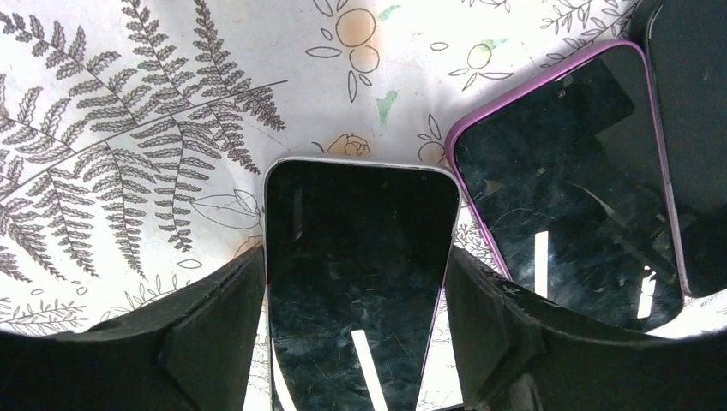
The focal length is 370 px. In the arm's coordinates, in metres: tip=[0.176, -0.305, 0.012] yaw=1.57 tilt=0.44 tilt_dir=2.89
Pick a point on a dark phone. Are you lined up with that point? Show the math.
Dark phone: pixel (677, 33)
Spot straight below the gripper: (359, 255)
Gap right in the image ≈ 0.104 m
Gap up in the image ≈ 0.082 m
Image right, in the arm's axes = (cos(yaw), sin(yaw)) = (cos(1.57), sin(1.57)) = (0.001, 1.000)
Image up, in the arm's axes = (-sin(yaw), cos(yaw)) = (-1.000, 0.001)
Move = gap right * image right + gap up * image up = 0.104 * (0.001, 1.000) + 0.082 * (-1.000, 0.001) = (-0.082, 0.104) m
Target = tip + move = (0.176, -0.305) + (-0.082, 0.104) = (0.094, -0.201) m
Length of the move = sqrt((-0.082)^2 + 0.104^2) = 0.132 m
Lined up (within 0.02 m)? 0.132 >= 0.02, so no
